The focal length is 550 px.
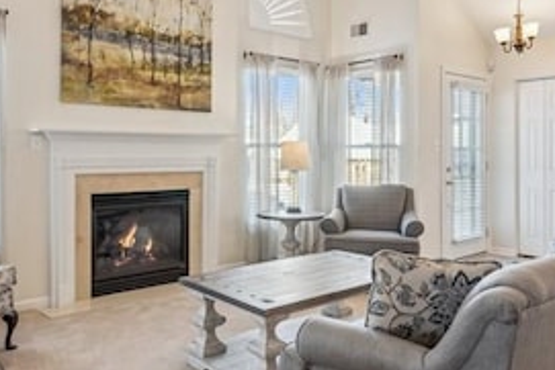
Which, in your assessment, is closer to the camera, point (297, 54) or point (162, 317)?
point (162, 317)

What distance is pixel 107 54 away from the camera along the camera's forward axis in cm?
469

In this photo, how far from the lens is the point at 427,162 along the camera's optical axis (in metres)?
5.74

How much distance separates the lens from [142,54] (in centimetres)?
489

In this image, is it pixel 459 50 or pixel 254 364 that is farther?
pixel 459 50

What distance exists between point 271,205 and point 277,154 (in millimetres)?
549

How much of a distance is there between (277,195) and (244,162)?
0.55 meters

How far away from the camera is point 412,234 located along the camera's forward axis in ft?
16.8

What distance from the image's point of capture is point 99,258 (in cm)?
476

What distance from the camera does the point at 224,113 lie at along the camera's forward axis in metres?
5.52

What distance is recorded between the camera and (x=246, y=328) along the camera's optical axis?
394cm

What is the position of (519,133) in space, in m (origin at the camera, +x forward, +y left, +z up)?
(6.56, -2.84, 0.63)

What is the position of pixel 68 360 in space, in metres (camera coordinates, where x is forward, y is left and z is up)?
(3.38, 1.25, -1.04)

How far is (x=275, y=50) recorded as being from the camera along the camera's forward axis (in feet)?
19.5

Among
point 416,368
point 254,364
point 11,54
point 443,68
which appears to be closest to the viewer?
point 416,368

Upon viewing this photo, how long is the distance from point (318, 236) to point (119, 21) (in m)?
3.07

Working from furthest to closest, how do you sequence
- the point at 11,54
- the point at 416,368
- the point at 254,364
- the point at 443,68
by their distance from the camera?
1. the point at 443,68
2. the point at 11,54
3. the point at 254,364
4. the point at 416,368

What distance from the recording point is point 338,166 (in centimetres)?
631

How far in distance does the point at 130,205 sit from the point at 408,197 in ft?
8.74

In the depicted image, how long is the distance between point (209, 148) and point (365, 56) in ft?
6.69

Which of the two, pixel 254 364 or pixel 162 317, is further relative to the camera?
pixel 162 317

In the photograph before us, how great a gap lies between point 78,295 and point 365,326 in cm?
329

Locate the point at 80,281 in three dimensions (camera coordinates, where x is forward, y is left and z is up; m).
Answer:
(4.60, 1.62, -0.77)
